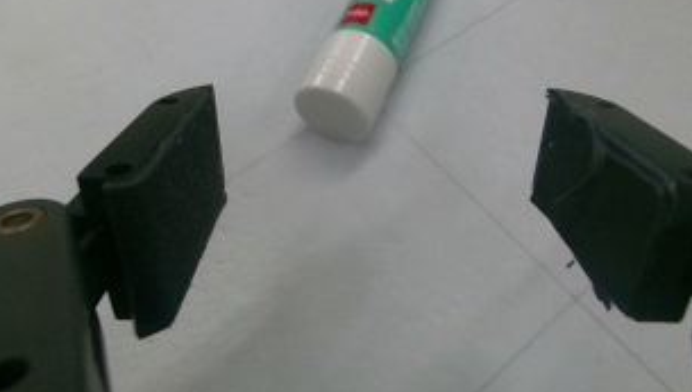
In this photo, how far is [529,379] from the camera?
0.127 metres

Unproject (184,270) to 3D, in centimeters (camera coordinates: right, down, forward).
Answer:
(-3.0, 1.4, 9.2)

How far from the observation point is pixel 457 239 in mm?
145

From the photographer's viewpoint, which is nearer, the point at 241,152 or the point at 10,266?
the point at 10,266

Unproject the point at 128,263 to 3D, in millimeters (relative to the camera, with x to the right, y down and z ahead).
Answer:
(-35, 11, 80)

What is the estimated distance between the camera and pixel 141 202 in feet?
0.249

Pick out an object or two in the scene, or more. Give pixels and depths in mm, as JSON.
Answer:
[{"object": "glue stick", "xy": [375, 26], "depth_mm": 153}]

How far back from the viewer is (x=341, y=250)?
0.476 ft

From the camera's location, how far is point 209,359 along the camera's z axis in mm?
132

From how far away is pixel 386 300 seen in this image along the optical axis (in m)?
0.138

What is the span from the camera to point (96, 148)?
0.164 m

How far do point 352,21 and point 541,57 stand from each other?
0.238 ft

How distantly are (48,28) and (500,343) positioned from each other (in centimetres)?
19.9

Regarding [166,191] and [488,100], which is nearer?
[166,191]

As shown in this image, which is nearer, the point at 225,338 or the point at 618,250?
the point at 618,250

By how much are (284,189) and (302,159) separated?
0.012 m

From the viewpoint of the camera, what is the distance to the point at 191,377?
13.0 cm

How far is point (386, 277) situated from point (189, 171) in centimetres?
6.9
